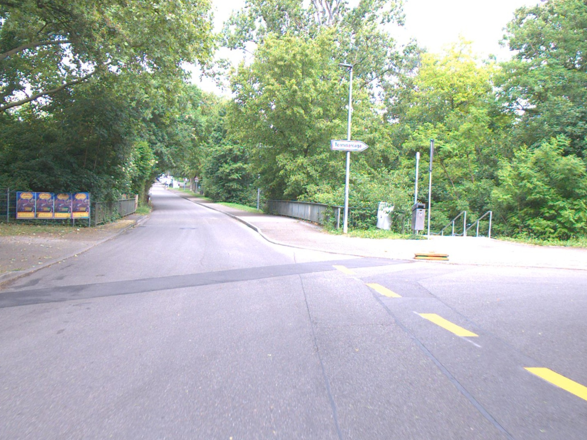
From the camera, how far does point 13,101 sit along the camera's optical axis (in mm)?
33464

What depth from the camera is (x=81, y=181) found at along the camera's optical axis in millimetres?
26591

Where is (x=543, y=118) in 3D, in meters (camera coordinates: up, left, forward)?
(4.65, -11.95, 31.38)

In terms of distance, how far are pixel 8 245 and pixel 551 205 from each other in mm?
20789

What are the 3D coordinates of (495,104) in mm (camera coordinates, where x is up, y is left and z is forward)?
(5646, -10348, 33521)

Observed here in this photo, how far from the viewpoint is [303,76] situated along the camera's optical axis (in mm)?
40585

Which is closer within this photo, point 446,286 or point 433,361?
point 433,361

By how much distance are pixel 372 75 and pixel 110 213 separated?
26.7m

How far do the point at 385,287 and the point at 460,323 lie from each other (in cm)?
313

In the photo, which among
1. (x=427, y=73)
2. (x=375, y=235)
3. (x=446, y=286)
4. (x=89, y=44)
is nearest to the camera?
(x=446, y=286)

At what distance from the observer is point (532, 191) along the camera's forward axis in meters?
26.9

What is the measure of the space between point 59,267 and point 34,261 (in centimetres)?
126

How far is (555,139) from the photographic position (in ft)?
90.2

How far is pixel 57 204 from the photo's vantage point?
2642 cm

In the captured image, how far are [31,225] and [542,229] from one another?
20.2 m

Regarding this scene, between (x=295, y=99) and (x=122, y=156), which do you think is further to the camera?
(x=295, y=99)

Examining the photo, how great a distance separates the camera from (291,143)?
1600 inches

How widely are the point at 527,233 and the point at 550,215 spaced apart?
1.52m

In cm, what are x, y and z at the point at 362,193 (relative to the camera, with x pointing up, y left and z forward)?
(104, -280, 2668)

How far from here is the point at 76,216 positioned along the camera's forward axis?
2688 cm

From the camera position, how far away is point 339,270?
45.7ft

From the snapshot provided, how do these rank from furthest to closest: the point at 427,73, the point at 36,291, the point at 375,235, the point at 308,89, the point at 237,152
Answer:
1. the point at 237,152
2. the point at 427,73
3. the point at 308,89
4. the point at 375,235
5. the point at 36,291

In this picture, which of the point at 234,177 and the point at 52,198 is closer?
the point at 52,198
